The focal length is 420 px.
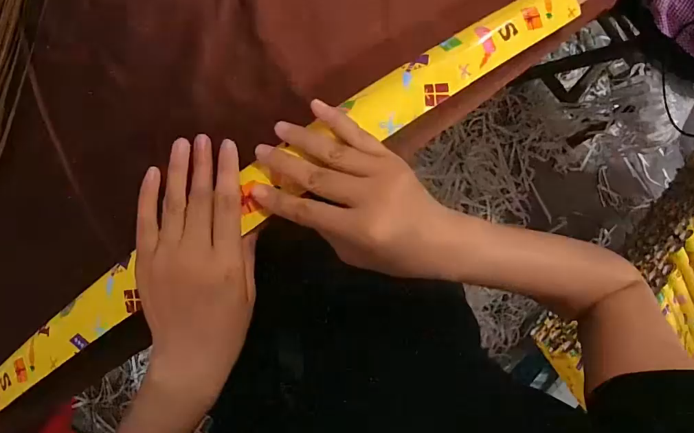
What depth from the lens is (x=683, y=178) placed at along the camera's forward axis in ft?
2.343

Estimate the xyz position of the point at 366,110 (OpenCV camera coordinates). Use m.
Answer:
(0.013, -0.072, 0.283)

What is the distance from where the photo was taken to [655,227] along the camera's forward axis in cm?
67.7

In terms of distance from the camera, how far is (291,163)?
0.267 meters

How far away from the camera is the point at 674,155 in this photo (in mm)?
1230

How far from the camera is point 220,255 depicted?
0.257 meters

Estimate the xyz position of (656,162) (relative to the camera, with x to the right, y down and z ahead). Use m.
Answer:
(1.124, -0.175, 1.233)

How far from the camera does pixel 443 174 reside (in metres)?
1.086

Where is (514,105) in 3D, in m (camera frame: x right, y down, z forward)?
(0.474, -0.314, 1.105)

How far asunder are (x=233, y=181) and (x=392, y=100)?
0.122 meters

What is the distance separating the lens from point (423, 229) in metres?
0.263

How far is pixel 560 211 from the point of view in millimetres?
1145

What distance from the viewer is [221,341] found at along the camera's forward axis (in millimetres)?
259
